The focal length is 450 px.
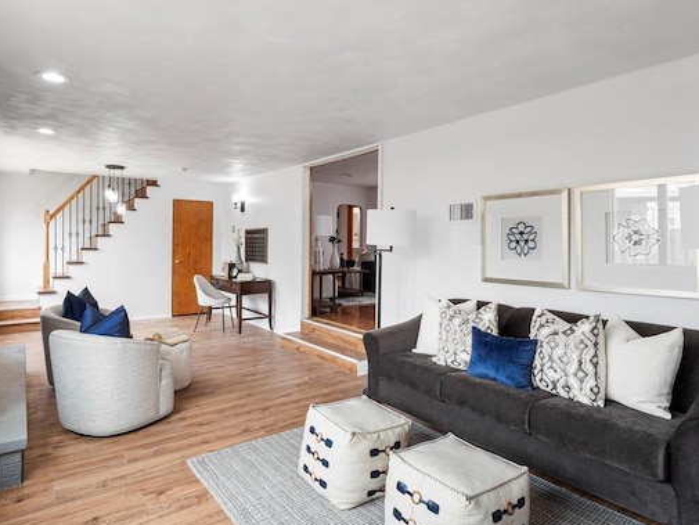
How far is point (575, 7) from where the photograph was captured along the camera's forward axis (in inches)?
83.7

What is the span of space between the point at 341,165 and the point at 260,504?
5317 mm

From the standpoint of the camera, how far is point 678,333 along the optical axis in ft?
8.34

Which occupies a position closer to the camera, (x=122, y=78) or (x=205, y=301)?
(x=122, y=78)

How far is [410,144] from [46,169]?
5676mm

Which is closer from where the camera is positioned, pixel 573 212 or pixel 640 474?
pixel 640 474

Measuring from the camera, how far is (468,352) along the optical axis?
3.30m

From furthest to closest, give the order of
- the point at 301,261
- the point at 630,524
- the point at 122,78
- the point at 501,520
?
1. the point at 301,261
2. the point at 122,78
3. the point at 630,524
4. the point at 501,520

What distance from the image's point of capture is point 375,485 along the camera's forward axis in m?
2.42

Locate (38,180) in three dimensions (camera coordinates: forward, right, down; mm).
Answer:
(7285, -5239, -1374)

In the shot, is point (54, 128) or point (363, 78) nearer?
point (363, 78)

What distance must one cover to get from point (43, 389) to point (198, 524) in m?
2.74

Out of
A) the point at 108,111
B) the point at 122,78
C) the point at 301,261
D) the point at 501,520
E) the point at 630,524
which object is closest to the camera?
the point at 501,520

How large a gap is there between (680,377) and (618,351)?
33 centimetres

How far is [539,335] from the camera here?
9.84 feet

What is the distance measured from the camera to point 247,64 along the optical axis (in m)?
2.73

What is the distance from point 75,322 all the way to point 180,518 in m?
2.33

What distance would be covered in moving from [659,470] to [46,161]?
23.5 feet

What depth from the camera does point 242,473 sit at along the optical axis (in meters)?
2.70

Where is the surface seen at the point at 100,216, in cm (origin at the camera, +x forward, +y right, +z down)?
(777, -443, -81)

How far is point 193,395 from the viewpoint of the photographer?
3.98 m

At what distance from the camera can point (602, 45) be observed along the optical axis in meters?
2.54

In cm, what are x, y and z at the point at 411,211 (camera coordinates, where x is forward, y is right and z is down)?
(417, 57, -48)
